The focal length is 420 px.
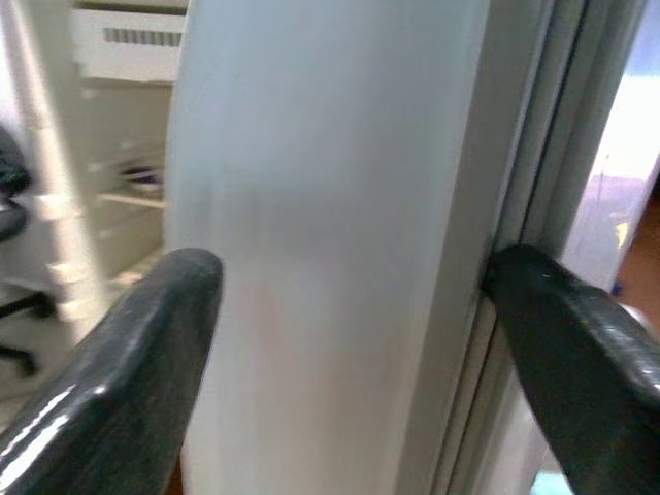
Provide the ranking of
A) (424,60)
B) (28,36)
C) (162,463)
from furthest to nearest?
(28,36) > (424,60) > (162,463)

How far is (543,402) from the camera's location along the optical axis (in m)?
0.077

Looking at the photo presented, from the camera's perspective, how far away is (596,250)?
0.091m

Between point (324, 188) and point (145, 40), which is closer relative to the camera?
point (324, 188)

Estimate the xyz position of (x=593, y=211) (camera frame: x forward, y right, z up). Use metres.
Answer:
(0.088, 0.056, 0.006)

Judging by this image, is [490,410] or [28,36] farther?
[28,36]

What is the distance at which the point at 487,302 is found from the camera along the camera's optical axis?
9.9cm

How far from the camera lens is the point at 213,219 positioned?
0.391 feet

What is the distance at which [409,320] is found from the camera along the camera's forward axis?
0.109 meters

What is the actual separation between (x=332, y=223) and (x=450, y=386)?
0.052 metres

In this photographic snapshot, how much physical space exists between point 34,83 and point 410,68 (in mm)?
739

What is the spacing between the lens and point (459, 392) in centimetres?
10.7

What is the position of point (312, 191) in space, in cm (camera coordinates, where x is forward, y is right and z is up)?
(11.0, -0.5, 1.3)

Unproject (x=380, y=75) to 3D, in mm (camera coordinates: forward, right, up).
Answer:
(99, 12, 40)

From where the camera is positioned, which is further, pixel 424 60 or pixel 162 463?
pixel 424 60

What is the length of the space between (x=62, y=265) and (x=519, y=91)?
853 millimetres

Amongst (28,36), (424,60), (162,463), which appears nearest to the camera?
(162,463)

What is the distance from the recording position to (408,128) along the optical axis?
9.9 centimetres

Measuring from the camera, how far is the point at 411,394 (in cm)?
11.3

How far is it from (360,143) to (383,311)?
0.045 metres

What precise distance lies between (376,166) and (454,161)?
0.019m

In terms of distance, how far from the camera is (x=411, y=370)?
4.40 inches

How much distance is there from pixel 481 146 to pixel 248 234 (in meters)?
0.065
